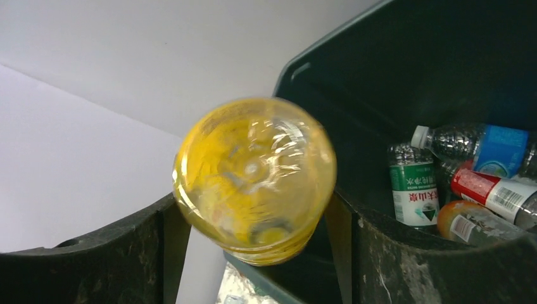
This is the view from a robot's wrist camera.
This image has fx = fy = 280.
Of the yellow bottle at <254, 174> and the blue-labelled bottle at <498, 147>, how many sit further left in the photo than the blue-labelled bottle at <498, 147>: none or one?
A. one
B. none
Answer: A
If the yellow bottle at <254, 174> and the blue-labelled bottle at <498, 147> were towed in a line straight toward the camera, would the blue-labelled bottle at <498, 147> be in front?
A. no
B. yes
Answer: A
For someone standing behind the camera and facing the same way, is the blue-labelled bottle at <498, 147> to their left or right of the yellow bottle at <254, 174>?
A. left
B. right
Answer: B
